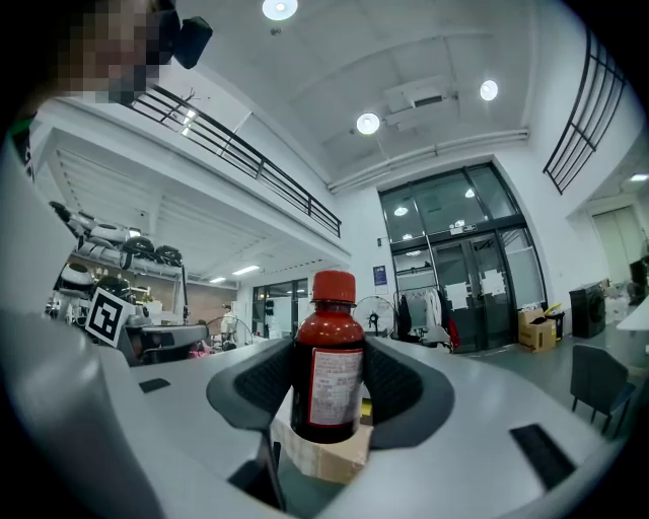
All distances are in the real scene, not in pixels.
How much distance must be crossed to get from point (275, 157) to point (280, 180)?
2.924 ft

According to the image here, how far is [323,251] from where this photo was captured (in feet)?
10.388

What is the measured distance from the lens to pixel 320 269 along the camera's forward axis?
182.44 inches

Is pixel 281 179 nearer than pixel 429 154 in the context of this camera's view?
Yes

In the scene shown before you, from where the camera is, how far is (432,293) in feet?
8.973

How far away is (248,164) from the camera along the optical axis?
2.144 meters

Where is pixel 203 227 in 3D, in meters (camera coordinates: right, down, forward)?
(-2.330, -0.669, 2.374)

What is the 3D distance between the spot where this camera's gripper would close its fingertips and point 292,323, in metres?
5.603

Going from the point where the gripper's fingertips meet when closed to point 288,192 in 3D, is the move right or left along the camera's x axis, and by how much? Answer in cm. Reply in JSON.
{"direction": "left", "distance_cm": 80.3}

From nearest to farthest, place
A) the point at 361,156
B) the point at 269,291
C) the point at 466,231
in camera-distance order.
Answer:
the point at 466,231 → the point at 361,156 → the point at 269,291

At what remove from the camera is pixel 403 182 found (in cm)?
412.0

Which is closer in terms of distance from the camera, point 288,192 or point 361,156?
point 288,192

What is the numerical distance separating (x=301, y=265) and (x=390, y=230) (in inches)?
118.41

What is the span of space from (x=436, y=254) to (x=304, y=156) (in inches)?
171.46

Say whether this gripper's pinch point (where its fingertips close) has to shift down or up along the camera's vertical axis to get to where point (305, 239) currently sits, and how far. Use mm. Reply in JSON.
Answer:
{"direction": "up", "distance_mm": 471}

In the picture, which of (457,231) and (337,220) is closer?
(457,231)

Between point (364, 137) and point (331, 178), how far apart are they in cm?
170.1

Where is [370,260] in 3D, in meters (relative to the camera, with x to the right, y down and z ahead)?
(1.116, -0.082, 3.896)

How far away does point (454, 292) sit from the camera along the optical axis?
116.74 inches

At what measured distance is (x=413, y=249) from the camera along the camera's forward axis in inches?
144.65

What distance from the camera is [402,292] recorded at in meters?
3.318

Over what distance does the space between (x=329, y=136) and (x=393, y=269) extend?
4351 millimetres

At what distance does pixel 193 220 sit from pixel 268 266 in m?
2.908

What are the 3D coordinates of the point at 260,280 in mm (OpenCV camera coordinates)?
(-2928, 744, 6300)

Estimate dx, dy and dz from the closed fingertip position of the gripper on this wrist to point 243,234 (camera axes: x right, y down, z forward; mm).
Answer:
(-1681, -628, 2729)

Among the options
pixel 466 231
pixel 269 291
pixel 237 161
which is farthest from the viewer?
pixel 269 291

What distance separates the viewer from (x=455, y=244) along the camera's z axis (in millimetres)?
3121
